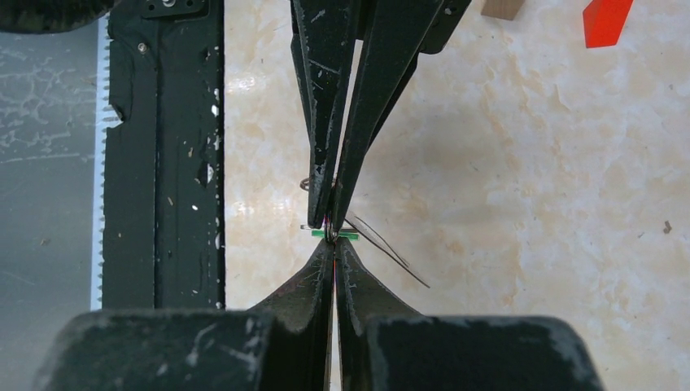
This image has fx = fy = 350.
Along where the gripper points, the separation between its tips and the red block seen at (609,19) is 22.0 cm.
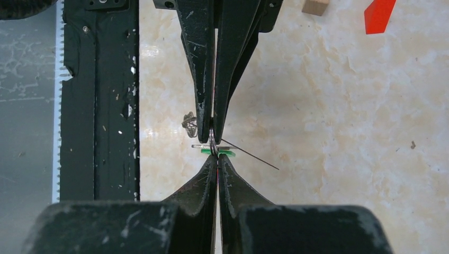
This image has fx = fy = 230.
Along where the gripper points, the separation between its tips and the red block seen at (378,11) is 23.3 cm.
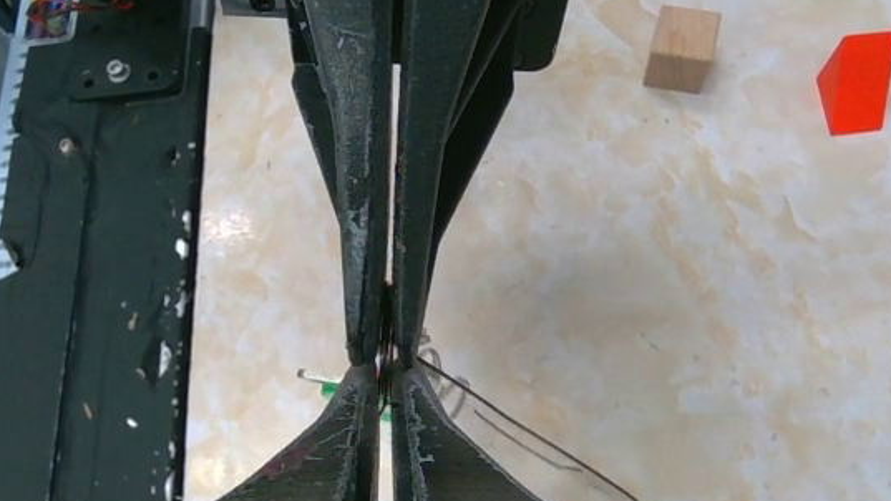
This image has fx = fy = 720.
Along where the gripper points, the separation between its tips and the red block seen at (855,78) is 21.8 cm.
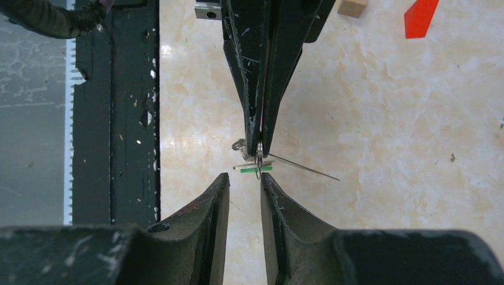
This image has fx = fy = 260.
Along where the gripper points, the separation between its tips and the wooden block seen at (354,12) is 26.7 cm.
